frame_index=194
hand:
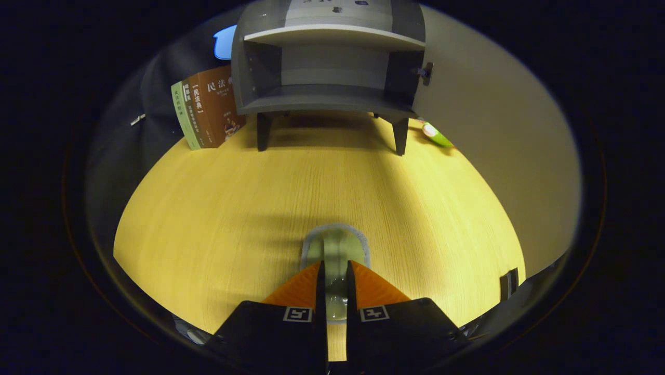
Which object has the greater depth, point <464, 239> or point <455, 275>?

point <464, 239>

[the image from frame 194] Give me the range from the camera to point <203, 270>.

roughly 16.8 centimetres

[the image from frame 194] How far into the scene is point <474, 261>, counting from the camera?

roughly 20.1 centimetres

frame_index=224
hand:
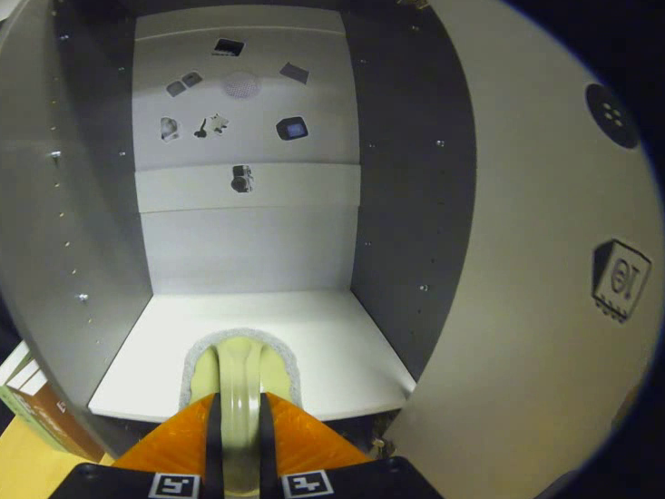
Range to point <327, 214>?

roughly 46.4 centimetres

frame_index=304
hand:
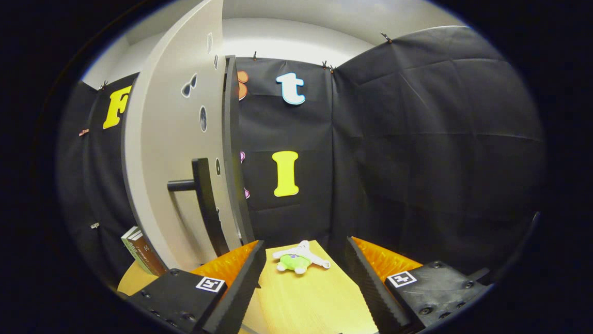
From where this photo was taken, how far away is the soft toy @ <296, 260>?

roughly 64.5 centimetres

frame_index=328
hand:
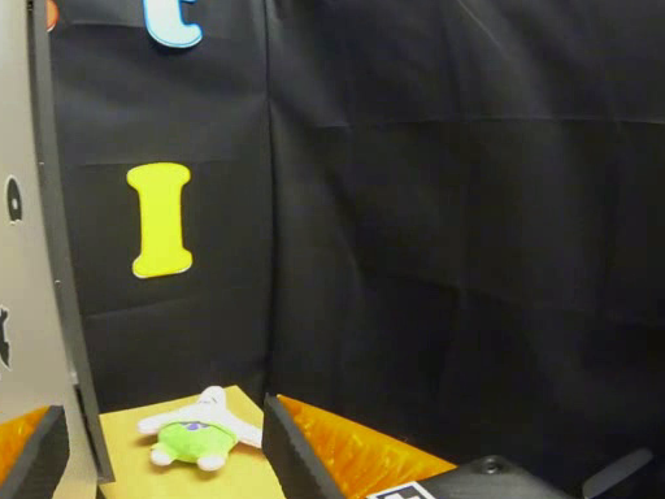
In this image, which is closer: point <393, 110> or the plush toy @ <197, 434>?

the plush toy @ <197, 434>

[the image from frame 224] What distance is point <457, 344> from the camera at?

roughly 23.5 centimetres

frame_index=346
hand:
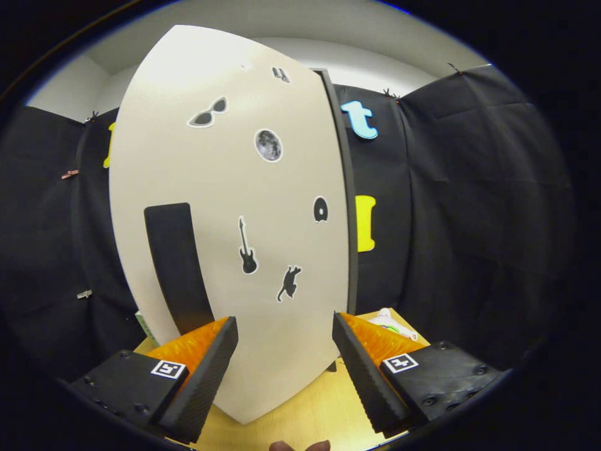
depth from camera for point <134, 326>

roughly 69.4 centimetres

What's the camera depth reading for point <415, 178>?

roughly 108.5 centimetres

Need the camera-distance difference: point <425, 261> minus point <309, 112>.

roughly 73.5 centimetres

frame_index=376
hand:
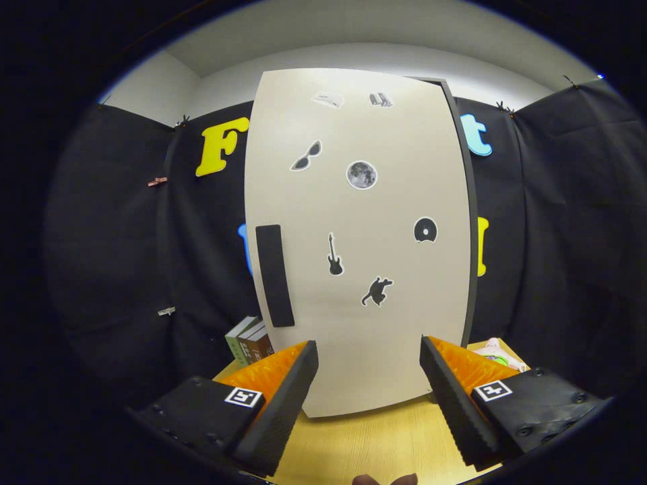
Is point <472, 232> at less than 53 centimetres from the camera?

yep

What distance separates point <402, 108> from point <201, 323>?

roughly 121.6 centimetres

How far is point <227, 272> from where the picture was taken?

roughly 95.8 centimetres

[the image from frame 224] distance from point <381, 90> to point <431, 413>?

roughly 43.2 centimetres

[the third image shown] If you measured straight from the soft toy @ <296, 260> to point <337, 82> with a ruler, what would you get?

roughly 139.5 centimetres

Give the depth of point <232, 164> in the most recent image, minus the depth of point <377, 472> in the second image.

87.3 centimetres

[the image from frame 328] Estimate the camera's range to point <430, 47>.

roughly 82.4 centimetres

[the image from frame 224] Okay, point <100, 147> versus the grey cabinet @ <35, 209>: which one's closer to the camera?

the grey cabinet @ <35, 209>

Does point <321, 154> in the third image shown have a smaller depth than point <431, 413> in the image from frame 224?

nope

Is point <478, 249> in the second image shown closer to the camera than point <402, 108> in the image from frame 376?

yep

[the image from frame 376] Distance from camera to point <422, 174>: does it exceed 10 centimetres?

yep

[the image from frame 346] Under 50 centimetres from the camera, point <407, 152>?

nope

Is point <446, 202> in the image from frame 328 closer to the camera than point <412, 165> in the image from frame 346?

yep

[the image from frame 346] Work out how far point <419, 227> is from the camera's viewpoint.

roughly 109.1 centimetres

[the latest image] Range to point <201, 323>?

roughly 92.0 centimetres

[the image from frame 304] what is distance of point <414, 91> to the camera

roughly 57.3 centimetres

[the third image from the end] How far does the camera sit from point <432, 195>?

roughly 92.3 centimetres

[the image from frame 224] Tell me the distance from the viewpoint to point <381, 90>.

roughly 34.5 centimetres

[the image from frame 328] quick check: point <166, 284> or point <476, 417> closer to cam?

point <476, 417>

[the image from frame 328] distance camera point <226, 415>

roughly 77.4 centimetres

